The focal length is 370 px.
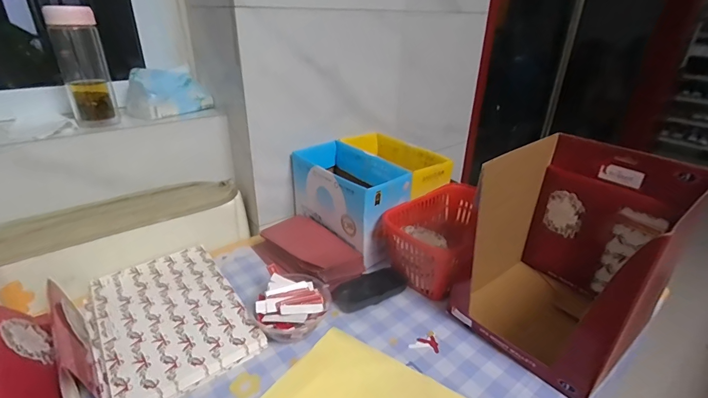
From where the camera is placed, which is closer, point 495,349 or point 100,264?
point 495,349

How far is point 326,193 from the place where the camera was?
0.677 m

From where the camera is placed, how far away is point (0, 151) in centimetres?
53.6

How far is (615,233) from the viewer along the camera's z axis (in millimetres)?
543

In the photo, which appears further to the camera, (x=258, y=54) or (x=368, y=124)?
(x=368, y=124)

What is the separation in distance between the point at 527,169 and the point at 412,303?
0.296m

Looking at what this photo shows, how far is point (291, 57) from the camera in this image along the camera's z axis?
0.678m

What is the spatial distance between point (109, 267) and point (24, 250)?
0.117 m

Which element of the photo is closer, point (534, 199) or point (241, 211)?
point (534, 199)

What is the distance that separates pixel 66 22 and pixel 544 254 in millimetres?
848

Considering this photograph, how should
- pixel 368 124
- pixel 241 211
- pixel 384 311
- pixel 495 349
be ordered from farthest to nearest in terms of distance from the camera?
pixel 368 124, pixel 241 211, pixel 384 311, pixel 495 349

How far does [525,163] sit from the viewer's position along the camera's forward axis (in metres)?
0.630

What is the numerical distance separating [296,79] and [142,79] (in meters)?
0.268

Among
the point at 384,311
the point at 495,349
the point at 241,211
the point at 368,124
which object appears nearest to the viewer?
the point at 495,349

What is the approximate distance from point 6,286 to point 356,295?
0.490m

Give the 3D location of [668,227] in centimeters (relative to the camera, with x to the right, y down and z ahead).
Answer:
(41.2, 3.7, 49.1)

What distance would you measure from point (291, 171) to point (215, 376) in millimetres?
408

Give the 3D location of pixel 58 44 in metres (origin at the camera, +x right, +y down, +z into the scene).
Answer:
(-0.459, -0.239, 0.582)

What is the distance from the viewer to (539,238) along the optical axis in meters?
0.647

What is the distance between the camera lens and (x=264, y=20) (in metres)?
0.610

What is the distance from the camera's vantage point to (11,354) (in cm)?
41.8

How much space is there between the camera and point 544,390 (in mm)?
458

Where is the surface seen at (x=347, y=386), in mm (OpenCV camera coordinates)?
(-8, 225, 450)
